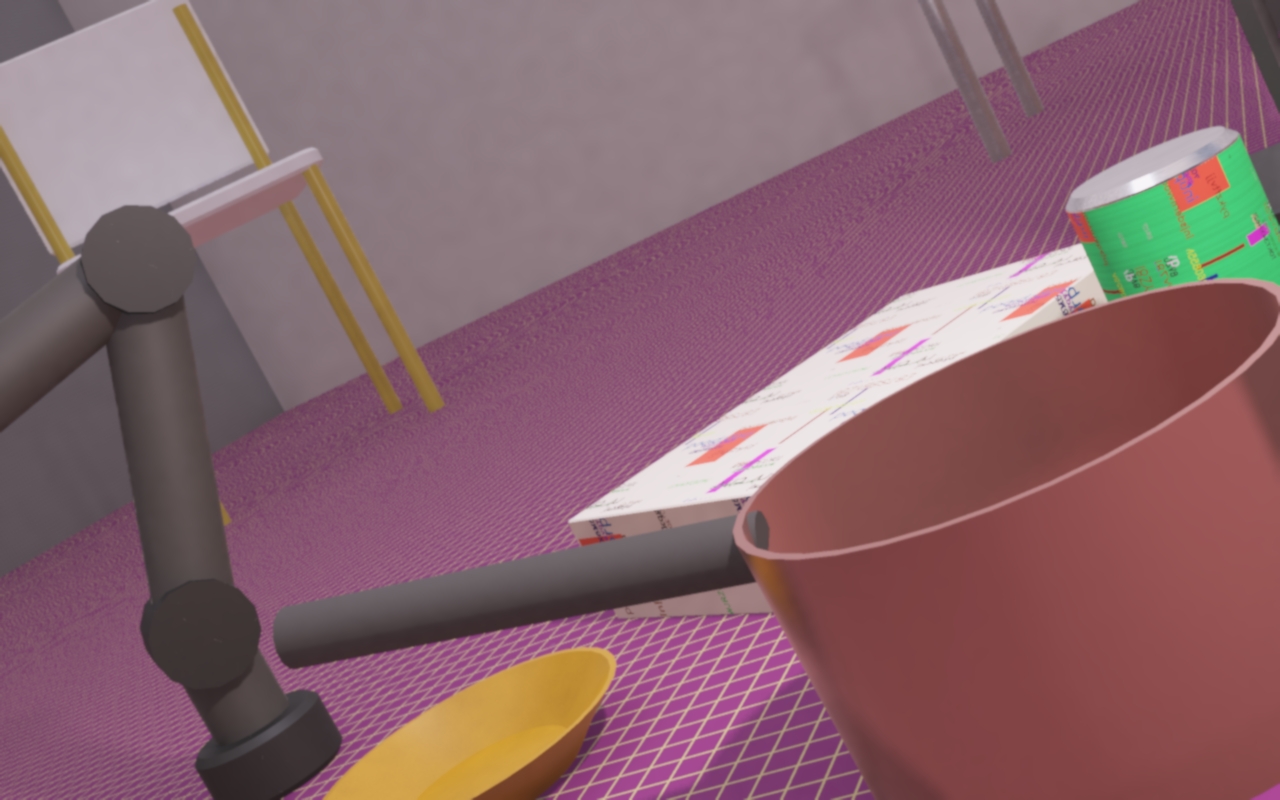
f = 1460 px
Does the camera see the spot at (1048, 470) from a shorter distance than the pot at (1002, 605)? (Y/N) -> N.
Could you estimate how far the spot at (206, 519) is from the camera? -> 75.8cm.
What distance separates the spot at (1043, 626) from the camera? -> 35.4cm.
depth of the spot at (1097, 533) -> 34.7cm.
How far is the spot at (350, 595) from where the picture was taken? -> 49.6cm.
